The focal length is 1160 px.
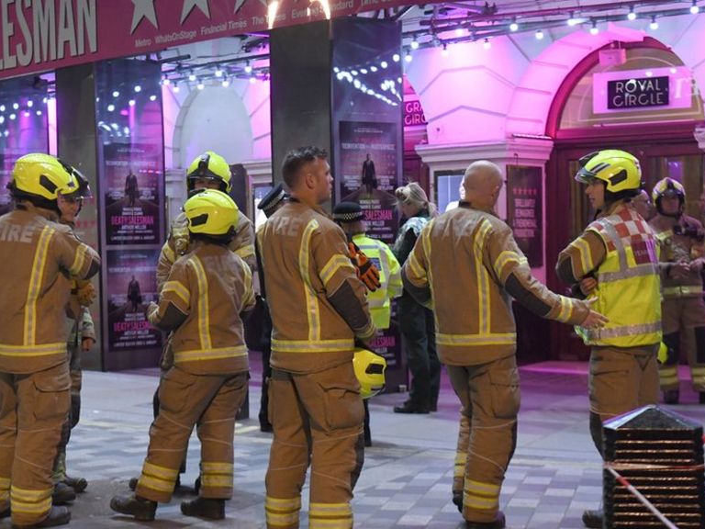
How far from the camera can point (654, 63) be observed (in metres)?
13.0

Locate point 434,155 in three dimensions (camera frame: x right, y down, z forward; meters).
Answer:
(0.97, -1.29, 13.82)

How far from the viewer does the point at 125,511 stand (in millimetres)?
6859

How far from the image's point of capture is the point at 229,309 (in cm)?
680

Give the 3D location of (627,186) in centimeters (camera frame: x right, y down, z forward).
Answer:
(154, -43, 658)

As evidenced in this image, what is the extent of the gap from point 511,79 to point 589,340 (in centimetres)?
734

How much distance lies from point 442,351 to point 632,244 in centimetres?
120

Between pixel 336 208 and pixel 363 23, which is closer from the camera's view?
pixel 336 208

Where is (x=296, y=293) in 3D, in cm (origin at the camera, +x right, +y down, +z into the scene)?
(-28, 15, 588)

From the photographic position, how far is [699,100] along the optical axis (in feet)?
41.9

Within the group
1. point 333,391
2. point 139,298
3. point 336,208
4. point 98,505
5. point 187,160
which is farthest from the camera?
point 187,160

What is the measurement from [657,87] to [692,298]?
314 centimetres

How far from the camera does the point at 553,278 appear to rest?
13.9 meters

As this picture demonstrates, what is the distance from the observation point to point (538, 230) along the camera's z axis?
13.8 meters

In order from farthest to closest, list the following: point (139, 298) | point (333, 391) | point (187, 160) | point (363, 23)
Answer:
1. point (187, 160)
2. point (139, 298)
3. point (363, 23)
4. point (333, 391)

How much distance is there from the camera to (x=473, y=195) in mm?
6496

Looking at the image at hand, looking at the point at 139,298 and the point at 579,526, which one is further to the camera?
the point at 139,298

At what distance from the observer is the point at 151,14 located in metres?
13.2

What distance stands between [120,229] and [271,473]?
29.0 feet

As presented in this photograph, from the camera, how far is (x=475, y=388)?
249 inches

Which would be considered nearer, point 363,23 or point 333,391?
point 333,391

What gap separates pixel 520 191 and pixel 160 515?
7.59m

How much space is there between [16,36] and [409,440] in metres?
8.66
